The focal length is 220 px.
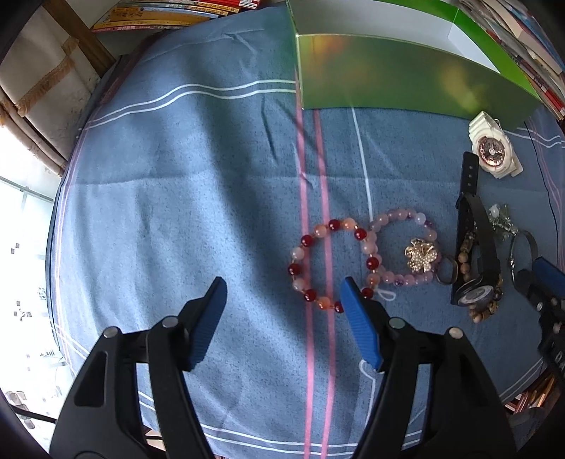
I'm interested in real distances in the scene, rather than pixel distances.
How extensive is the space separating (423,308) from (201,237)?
0.538 feet

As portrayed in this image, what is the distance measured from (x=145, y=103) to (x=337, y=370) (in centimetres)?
32.4

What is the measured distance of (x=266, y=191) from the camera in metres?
0.148

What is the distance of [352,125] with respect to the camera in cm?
15.1

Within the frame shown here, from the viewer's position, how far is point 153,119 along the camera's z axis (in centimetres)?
18.2

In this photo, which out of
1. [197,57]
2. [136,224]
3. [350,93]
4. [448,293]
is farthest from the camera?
[197,57]

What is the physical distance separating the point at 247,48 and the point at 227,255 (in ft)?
0.748

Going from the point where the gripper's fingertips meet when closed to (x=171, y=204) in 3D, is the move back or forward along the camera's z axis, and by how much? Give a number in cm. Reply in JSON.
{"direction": "forward", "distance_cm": 2.5}

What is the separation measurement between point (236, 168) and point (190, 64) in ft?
0.580

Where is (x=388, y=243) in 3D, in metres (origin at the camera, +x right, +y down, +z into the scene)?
(0.070, 0.012, 0.130)

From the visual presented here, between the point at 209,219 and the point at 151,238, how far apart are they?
0.056 metres

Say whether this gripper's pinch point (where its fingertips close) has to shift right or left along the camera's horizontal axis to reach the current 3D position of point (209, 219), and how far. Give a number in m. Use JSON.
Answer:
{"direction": "left", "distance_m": 0.051}

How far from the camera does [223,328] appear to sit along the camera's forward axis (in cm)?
13.1

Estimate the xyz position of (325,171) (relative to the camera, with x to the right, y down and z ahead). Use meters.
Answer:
(0.030, -0.037, 0.146)

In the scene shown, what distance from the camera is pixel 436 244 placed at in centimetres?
12.4

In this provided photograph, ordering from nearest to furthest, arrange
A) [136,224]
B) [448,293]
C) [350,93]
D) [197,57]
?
[448,293]
[350,93]
[136,224]
[197,57]

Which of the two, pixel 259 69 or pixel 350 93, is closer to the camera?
pixel 350 93

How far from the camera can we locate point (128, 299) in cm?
14.4

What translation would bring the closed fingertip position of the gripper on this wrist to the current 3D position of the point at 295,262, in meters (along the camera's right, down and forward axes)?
(0.008, -0.011, 0.005)

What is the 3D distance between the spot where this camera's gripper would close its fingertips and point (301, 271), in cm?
1.3

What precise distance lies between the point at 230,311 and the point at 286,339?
0.041m

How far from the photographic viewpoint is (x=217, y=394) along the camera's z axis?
0.119 m

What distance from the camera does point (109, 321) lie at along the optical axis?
0.467 ft

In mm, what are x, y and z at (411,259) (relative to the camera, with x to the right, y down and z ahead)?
(80, 22, 116)

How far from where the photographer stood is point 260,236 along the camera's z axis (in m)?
0.141

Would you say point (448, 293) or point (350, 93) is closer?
point (448, 293)

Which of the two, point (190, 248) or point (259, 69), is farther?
point (259, 69)
